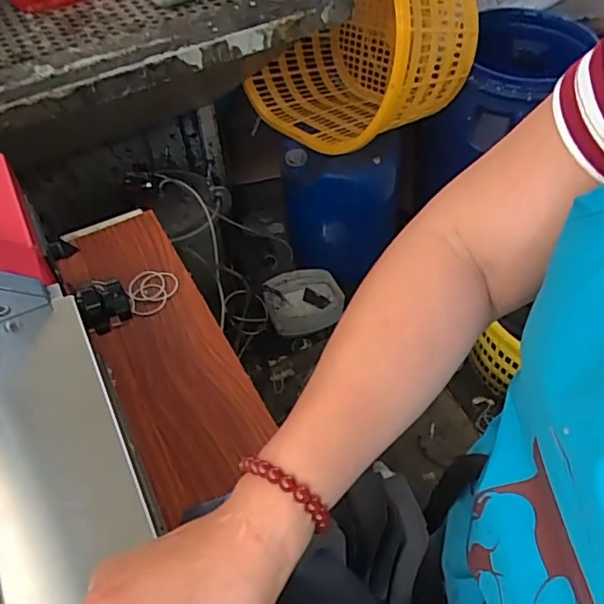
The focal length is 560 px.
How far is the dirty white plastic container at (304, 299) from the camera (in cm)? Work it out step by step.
Edge pixels: (264, 300), (345, 300)
Physical size ~ 21.6 cm
Apparent size = 345 - 264 = 81 px
Depth = focal length * physical size / apparent size = 560 * 21.6 / 81 = 149.3 cm
